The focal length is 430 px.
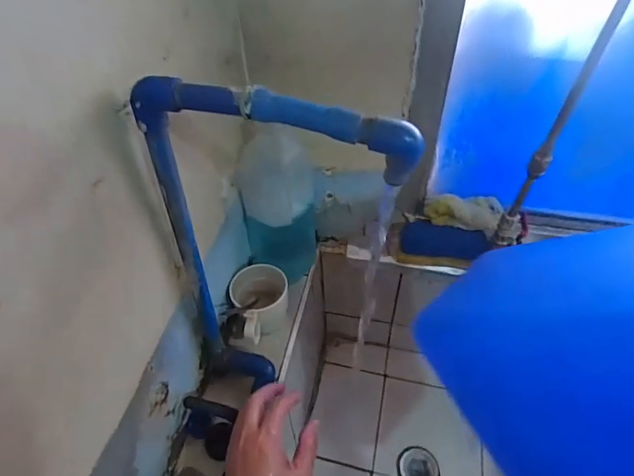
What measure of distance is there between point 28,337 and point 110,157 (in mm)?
152

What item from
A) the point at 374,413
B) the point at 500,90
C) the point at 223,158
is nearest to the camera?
the point at 223,158

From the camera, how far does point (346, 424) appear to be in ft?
2.867

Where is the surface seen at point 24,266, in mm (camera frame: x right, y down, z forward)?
(-196, 19, 283)

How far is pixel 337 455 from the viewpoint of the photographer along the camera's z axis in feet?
2.753

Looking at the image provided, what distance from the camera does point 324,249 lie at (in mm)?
819

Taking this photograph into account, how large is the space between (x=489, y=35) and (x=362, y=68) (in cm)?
17.6

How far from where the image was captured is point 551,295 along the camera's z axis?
1.374ft

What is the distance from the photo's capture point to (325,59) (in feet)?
1.991

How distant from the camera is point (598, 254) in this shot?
15.37 inches

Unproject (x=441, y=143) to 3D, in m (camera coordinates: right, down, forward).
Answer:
(0.207, -0.156, 0.723)

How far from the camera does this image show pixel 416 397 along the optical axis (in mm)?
905

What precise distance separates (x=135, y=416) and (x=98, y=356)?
113mm

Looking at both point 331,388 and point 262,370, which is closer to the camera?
point 262,370

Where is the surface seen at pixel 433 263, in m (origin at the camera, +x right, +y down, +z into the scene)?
(0.212, 0.047, 0.792)

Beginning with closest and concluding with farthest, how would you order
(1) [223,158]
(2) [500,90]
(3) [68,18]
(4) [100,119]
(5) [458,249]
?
(4) [100,119] → (3) [68,18] → (1) [223,158] → (2) [500,90] → (5) [458,249]

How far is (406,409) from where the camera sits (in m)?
0.897

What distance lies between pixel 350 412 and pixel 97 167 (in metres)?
0.727

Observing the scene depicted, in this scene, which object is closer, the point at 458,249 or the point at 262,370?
the point at 262,370

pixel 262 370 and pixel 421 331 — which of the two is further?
pixel 262 370

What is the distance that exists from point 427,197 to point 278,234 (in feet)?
0.914

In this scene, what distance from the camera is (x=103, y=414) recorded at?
15.20 inches

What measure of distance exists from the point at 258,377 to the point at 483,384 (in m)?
0.295
